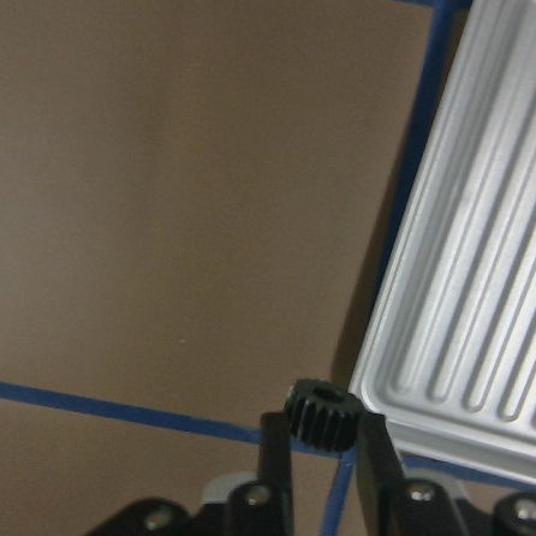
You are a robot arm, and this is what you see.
(1) What does the small black bearing gear measure across? Round it.
Solution: 2 cm
(2) Tell me: the ribbed silver tray or the small black bearing gear, which is nearer the camera?
Solution: the small black bearing gear
